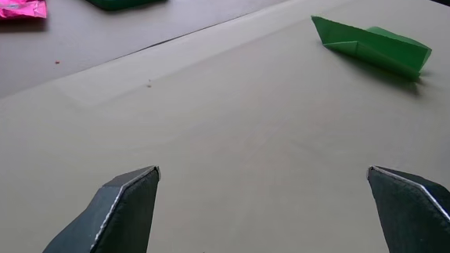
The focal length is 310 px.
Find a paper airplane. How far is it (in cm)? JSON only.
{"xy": [372, 45], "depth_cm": 34.5}
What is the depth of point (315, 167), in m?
0.230
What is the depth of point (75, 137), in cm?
21.7
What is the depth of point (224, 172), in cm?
21.6
